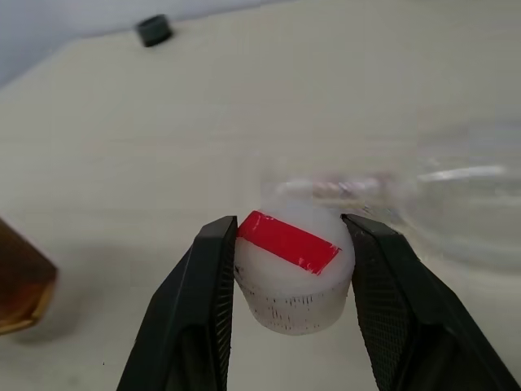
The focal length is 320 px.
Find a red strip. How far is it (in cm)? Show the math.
Location: (291, 239)
Endpoints: (244, 221), (328, 261)
Apparent size = √((328 − 244)² + (261 − 221)²) = 93 px
Actual size ≈ 2.6 cm
Depth = focal length × actual size ÷ apparent size = 320 × 2.6 ÷ 93 = 8.9 cm
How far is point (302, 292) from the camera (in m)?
0.077
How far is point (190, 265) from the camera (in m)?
0.069
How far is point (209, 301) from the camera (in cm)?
6.1
